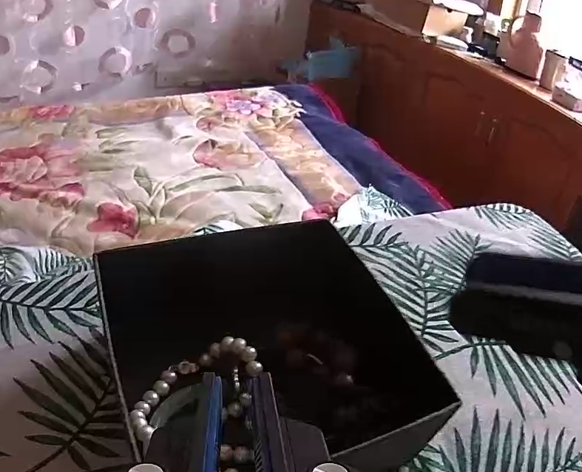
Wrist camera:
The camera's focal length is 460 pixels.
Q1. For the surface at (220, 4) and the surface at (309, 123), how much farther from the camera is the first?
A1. About 558 mm.

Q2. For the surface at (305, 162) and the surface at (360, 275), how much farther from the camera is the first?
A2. About 841 mm.

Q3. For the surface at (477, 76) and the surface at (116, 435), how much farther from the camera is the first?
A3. About 1194 mm.

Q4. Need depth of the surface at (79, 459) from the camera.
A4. About 172 mm.

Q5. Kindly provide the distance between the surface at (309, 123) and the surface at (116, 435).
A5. About 1164 mm.

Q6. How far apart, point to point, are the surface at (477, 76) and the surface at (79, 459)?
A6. About 1552 mm.

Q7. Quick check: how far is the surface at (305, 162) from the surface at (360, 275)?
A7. About 863 mm.

